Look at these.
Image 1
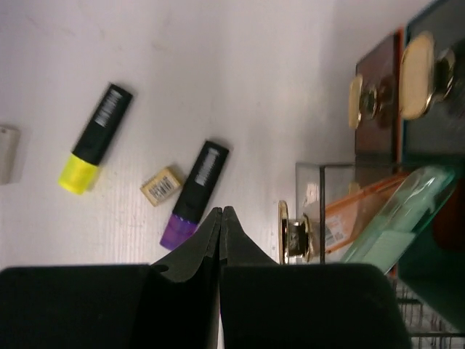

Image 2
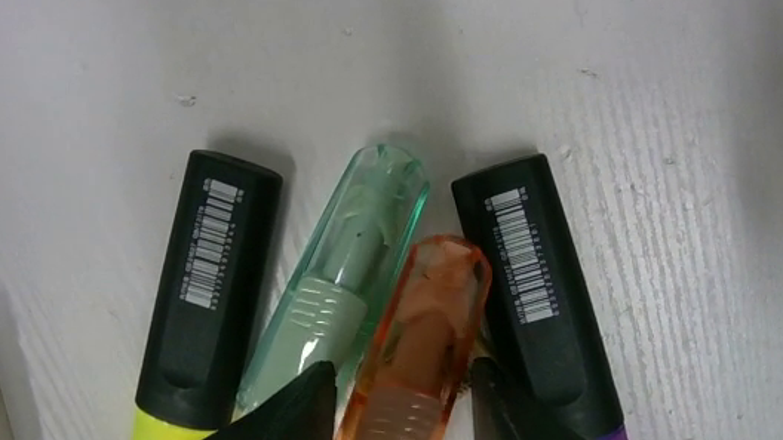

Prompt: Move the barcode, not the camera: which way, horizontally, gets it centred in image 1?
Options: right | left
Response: right

